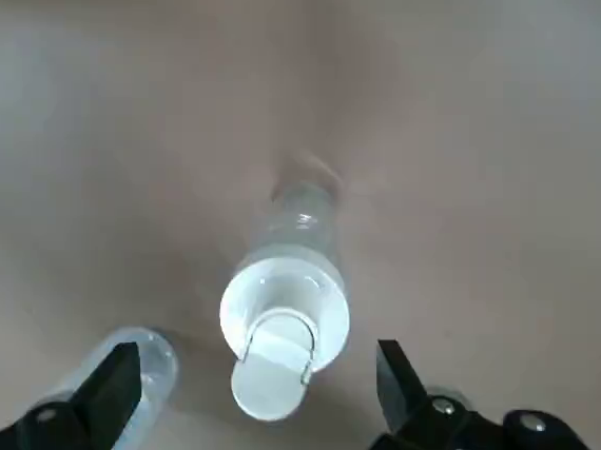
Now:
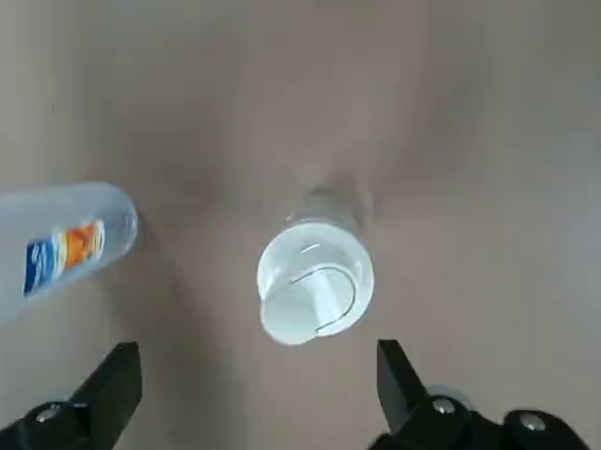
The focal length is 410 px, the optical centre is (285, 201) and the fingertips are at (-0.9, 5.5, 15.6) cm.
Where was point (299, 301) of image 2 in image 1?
[265, 369]
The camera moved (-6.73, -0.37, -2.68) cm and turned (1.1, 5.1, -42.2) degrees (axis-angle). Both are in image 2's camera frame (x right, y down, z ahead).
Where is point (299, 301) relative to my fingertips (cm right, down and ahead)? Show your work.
In image 1: (265, 369)
Lens distortion: small
With the camera's turn undone = (265, 369) rotated by (-1.1, -5.1, 42.2) degrees = (117, 309)
Shift in x = 117 - 299 = -182 px
Pixels from centre = 117 - 285 = -168 px
Depth = (focal length * move right - pixels from centre * move ahead) / shift = (410 * (-6.73) - (-168) * (-2.68)) / (-182) = (-2759.3 - 450.24) / (-182) = -3209.54 / (-182) = 17.6 cm
Right of the camera = (x - centre x) * depth / focal length = (299 - 285) * 17.6 / 410 = 0.6 cm
Down from the camera = (y - centre y) * depth / focal length = (301 - 201) * 17.6 / 410 = 4.3 cm
From the fingertips = (right, down, depth) - fingertips = (0.6, 4.3, 17.6) - (-0.9, 5.5, 15.6) = (1.5, -1.2, 2.0) cm
Between the fingers? no
